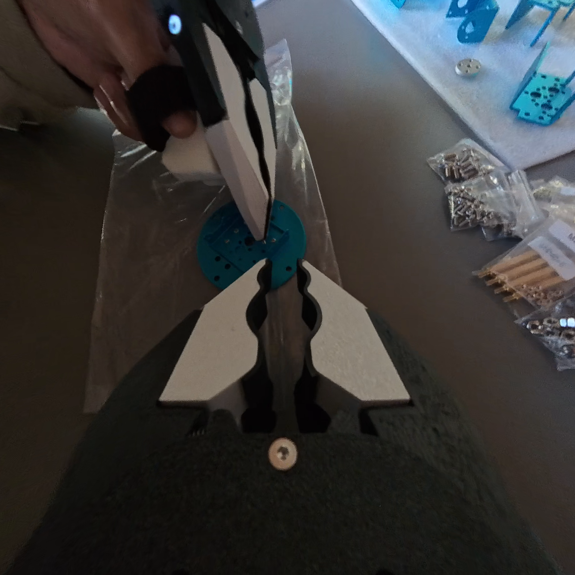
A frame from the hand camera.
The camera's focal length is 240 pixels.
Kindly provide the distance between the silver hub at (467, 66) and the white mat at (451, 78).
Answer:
1.4 cm
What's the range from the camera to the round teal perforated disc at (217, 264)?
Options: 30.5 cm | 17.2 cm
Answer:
17.2 cm
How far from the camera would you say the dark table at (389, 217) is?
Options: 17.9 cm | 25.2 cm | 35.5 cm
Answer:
17.9 cm
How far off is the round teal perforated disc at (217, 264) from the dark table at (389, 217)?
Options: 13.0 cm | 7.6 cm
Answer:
13.0 cm
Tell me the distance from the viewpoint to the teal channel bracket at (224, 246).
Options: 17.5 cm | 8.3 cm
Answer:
17.5 cm
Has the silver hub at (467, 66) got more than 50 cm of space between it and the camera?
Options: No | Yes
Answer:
No
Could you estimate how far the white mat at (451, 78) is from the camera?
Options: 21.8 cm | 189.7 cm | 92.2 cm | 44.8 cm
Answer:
21.8 cm
